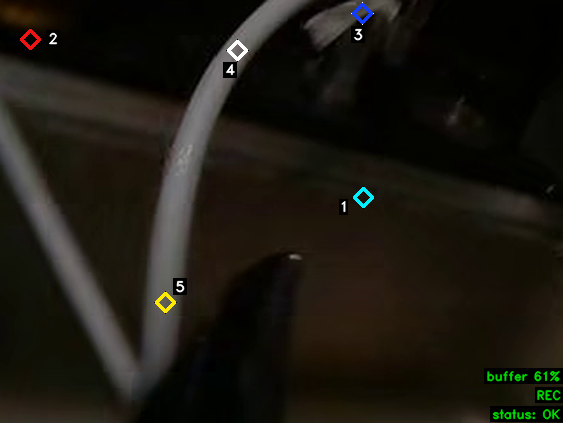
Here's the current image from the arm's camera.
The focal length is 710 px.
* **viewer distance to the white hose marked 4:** 272 mm
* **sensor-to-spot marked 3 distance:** 420 mm
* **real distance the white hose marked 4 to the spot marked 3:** 172 mm
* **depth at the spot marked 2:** 383 mm
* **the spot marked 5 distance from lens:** 248 mm
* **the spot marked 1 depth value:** 442 mm
